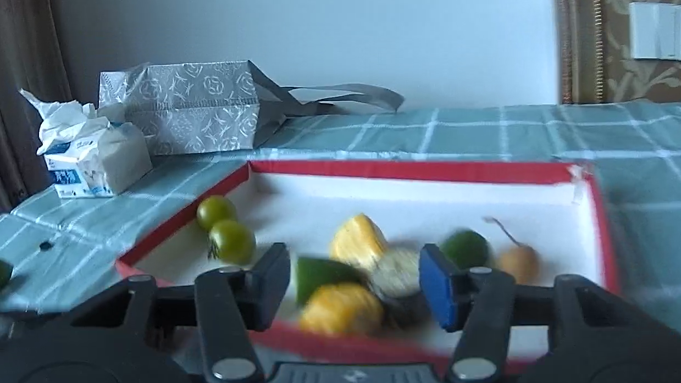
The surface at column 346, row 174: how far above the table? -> Measured up from the table, the surface at column 346, row 174 is at 0.021 metres.
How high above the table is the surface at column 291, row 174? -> The surface at column 291, row 174 is 0.019 metres above the table.
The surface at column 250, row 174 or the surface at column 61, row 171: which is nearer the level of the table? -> Of the surface at column 250, row 174 and the surface at column 61, row 171, the surface at column 250, row 174 is lower.
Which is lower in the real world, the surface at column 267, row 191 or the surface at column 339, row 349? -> Of the surface at column 267, row 191 and the surface at column 339, row 349, the surface at column 267, row 191 is lower.
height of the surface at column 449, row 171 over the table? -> The surface at column 449, row 171 is 0.026 metres above the table.
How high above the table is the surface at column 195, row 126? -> The surface at column 195, row 126 is 0.042 metres above the table.
